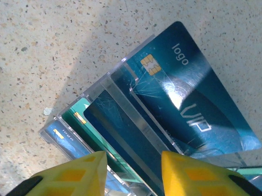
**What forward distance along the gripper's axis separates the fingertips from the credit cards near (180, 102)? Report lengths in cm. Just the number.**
1.9

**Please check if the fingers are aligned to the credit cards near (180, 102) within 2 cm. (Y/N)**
N

